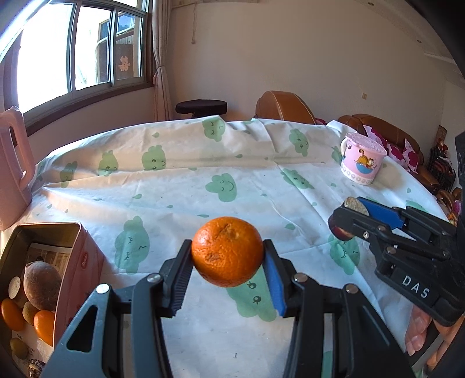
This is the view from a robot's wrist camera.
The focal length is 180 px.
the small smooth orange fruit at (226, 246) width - 4.3 centimetres
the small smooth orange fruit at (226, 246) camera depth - 9.5 centimetres
